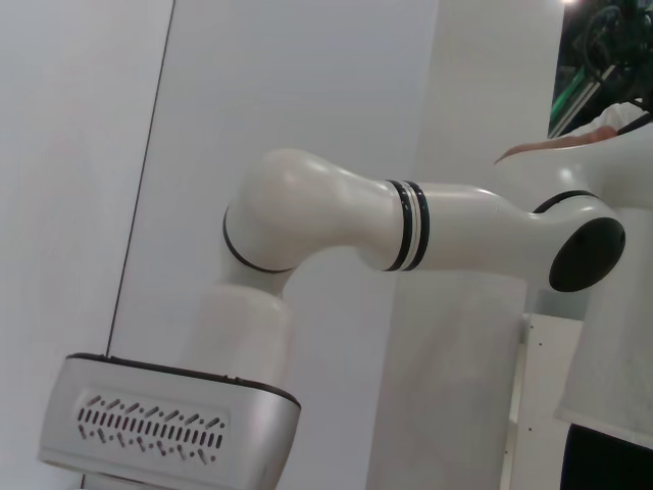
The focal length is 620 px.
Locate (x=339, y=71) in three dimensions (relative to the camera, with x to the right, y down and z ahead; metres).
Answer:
(0.029, -0.263, 0.931)

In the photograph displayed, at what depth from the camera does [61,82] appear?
0.697 metres

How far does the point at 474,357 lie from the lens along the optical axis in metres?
1.752

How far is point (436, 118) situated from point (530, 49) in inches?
13.14

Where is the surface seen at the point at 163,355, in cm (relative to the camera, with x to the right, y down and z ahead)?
(-21.3, 14.8, 85.3)

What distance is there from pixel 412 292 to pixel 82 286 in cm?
115.2

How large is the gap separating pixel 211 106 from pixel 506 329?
45.86 inches

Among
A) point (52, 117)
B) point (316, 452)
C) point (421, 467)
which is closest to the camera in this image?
point (52, 117)

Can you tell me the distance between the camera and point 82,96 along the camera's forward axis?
739mm

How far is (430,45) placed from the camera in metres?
0.937

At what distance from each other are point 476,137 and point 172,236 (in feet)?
3.805

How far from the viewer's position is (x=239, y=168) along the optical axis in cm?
91.3

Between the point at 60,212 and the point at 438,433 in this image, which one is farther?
the point at 438,433

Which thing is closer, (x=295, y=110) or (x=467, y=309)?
(x=295, y=110)

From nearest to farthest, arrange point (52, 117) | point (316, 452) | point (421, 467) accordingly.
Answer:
point (52, 117) → point (316, 452) → point (421, 467)

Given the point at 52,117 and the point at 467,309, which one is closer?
the point at 52,117

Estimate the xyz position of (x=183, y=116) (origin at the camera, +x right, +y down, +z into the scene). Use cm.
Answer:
(-20.2, -19.4, 92.3)

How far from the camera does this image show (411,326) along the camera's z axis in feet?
5.807

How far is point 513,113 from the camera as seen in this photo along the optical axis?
1793mm

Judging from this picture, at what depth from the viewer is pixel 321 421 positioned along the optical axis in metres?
0.852

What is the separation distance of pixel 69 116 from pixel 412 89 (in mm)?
480

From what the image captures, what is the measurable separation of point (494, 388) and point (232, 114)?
1.180 m

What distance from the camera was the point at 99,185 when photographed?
0.799m
